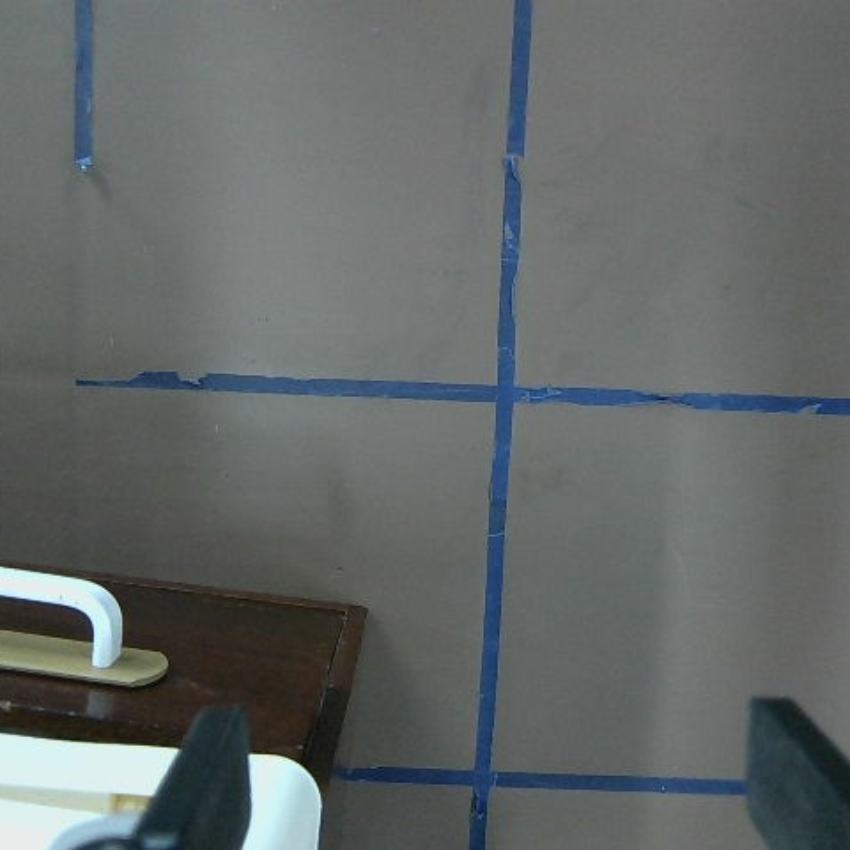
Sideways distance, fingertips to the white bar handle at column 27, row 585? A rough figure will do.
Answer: left 7 in
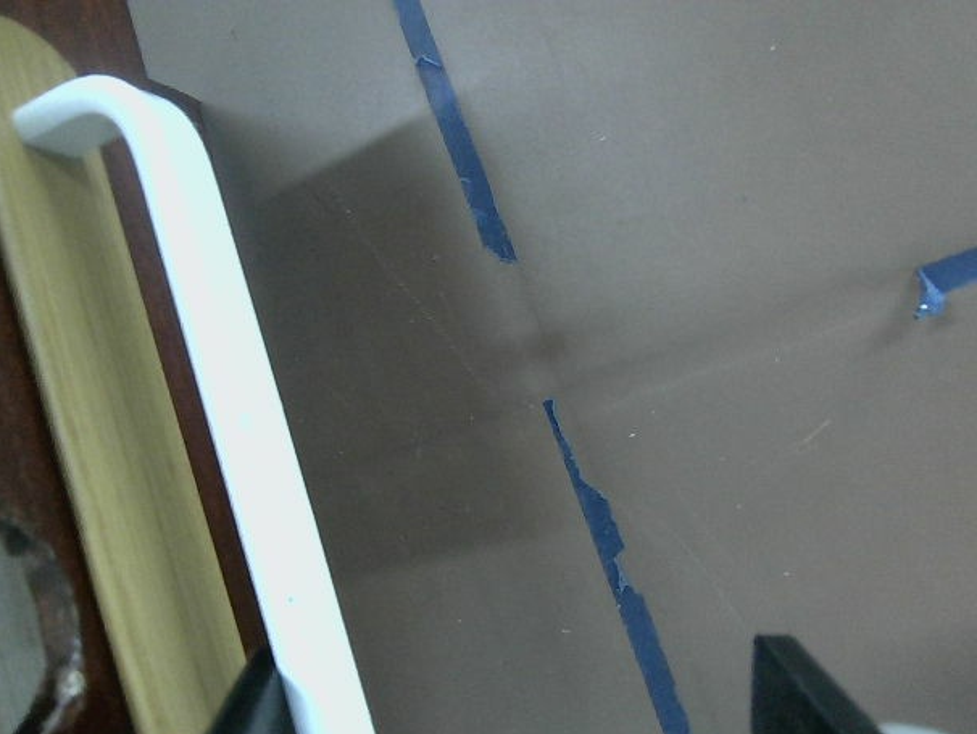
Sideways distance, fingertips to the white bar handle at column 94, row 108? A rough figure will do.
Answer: left 3 in
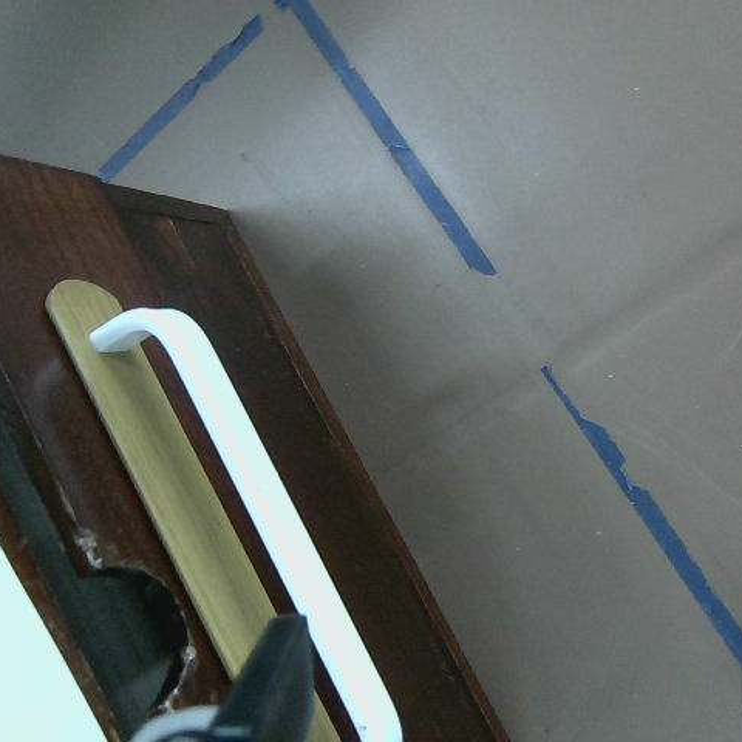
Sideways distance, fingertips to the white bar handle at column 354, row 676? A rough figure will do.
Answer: left 2 in
